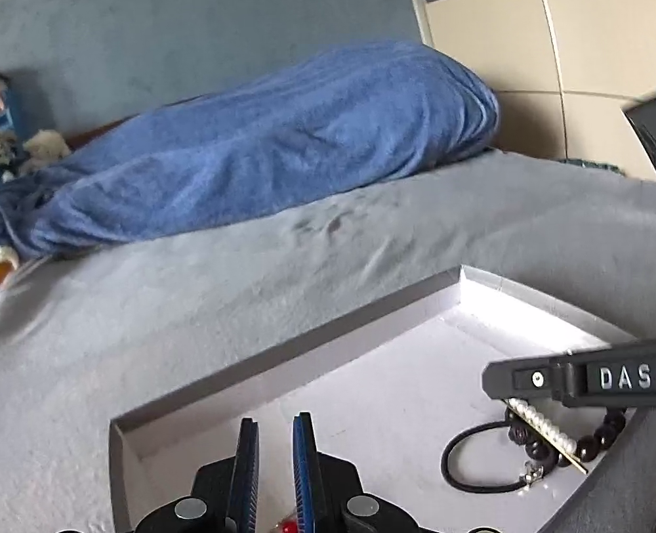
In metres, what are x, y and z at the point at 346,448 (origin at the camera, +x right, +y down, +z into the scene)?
(0.012, 0.102, 0.213)

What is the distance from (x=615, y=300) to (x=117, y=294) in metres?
0.613

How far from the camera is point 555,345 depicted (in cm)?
25.6

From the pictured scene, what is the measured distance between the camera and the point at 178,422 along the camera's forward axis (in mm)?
230

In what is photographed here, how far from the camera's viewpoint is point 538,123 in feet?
4.765

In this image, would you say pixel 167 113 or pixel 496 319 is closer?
pixel 496 319

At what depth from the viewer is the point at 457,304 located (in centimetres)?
33.3

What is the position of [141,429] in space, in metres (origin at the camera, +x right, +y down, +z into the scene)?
(-0.116, 0.100, 0.218)

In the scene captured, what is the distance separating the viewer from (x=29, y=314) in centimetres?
49.9

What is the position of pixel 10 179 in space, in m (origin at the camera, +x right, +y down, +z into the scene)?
(-0.949, -0.316, 0.945)

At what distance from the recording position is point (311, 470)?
0.279ft

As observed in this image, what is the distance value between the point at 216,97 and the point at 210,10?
2.490ft

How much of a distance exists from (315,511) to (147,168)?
96.6cm

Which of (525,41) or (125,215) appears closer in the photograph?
(125,215)

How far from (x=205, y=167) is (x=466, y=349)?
0.770 meters

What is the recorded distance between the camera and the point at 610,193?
607 mm

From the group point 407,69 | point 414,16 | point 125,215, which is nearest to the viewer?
point 125,215

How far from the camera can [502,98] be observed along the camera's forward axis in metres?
1.585

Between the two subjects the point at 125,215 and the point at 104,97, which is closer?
the point at 125,215

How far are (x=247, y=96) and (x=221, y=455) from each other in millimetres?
1074

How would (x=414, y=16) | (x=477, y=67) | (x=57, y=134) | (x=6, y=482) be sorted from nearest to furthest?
(x=6, y=482) → (x=57, y=134) → (x=477, y=67) → (x=414, y=16)

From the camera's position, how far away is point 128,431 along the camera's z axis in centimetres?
21.3

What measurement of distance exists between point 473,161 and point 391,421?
91.0 cm
